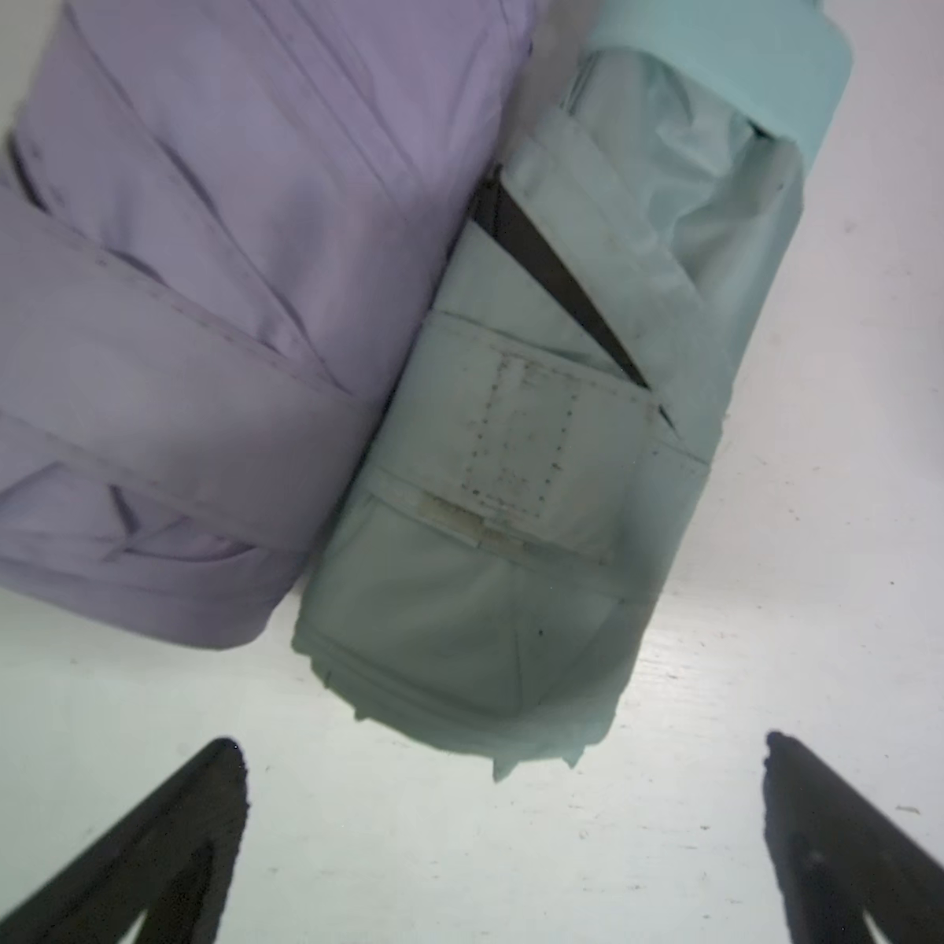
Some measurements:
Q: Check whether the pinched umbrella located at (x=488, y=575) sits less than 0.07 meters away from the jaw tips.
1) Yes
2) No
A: 1
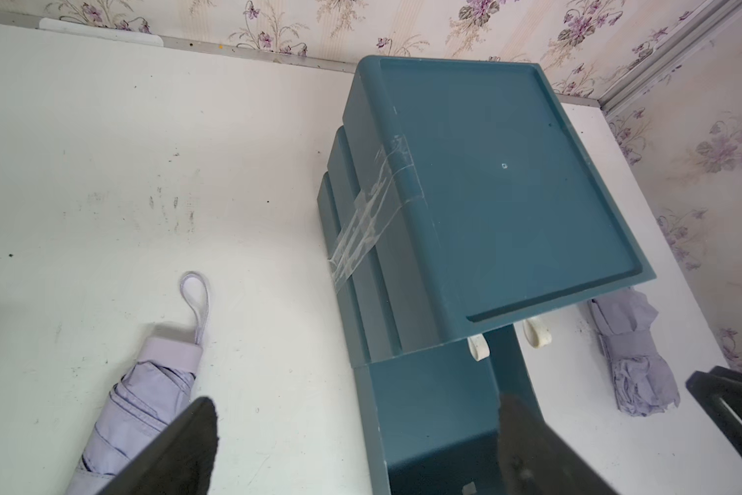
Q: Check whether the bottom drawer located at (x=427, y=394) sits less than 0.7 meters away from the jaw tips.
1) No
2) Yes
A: 2
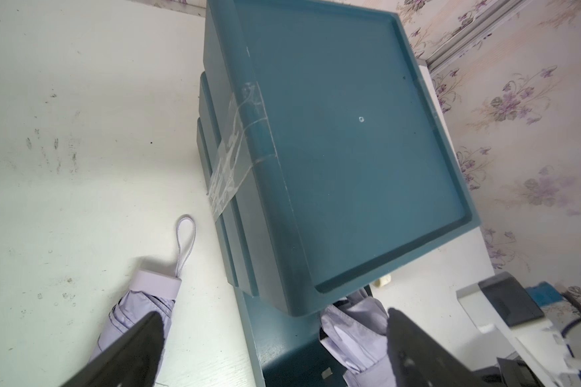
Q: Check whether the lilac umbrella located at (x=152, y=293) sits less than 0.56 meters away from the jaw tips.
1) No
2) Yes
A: 2
